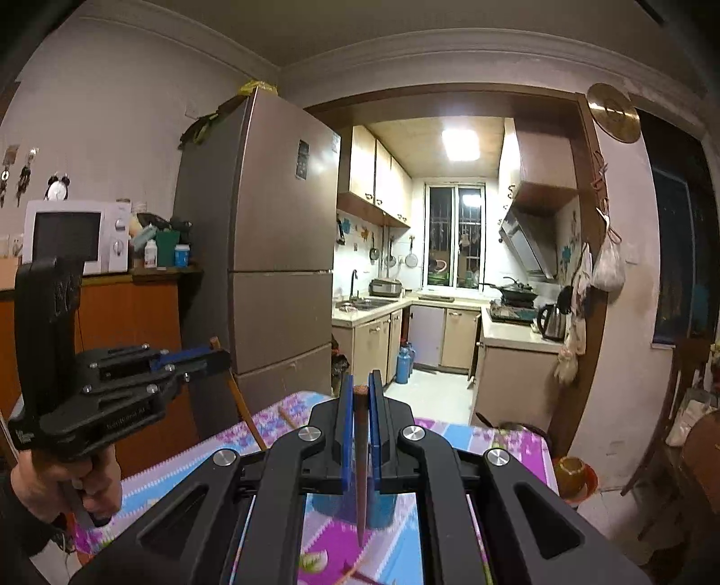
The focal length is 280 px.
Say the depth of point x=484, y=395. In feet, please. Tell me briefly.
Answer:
About 4.6 feet from the camera.
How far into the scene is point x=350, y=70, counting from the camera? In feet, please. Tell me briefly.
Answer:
About 4.0 feet.
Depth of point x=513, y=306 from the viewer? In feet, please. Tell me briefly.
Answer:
6.0 feet from the camera.
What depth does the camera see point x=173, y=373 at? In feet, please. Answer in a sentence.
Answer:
The camera is 0.5 feet from point x=173, y=373.
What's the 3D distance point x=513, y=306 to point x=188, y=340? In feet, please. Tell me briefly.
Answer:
Somewhere around 6.7 feet.
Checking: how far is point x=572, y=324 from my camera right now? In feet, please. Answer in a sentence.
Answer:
Point x=572, y=324 sits about 3.4 feet away.
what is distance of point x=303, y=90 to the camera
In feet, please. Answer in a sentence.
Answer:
It's 4.5 feet away.
